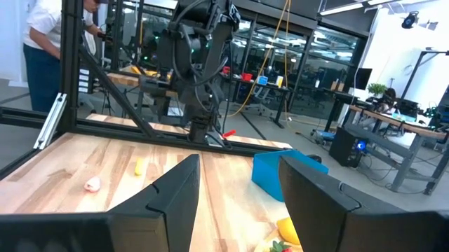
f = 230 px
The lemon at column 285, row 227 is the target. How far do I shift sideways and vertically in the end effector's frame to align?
10.2 centimeters to the right, 25.6 centimeters down
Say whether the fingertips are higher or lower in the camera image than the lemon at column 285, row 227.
higher
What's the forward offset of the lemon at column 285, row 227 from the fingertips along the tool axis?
21.9 centimeters
